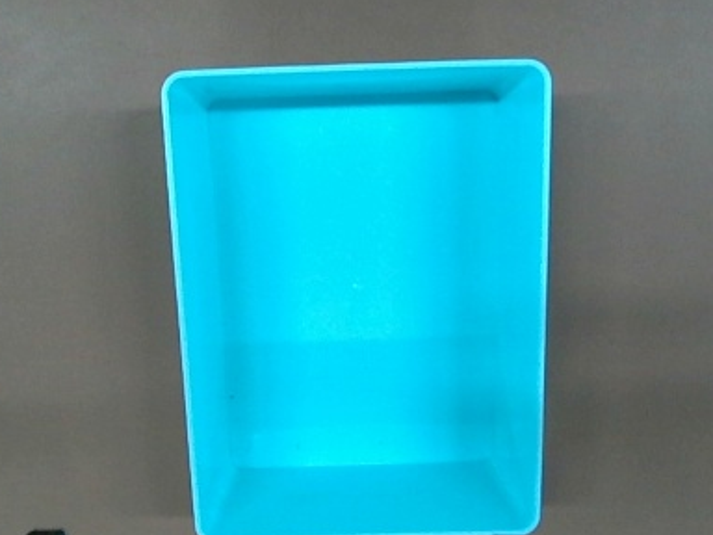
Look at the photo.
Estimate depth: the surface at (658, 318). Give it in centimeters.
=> 57.4 cm, roughly.
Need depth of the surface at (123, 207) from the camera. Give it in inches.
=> 21.7 in or so.
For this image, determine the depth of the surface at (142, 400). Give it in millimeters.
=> The surface at (142, 400) sits about 575 mm away.
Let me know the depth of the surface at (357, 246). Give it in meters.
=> The depth is 0.559 m.
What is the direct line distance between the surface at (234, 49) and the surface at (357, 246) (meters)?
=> 0.174 m
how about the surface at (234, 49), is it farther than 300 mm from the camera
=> yep
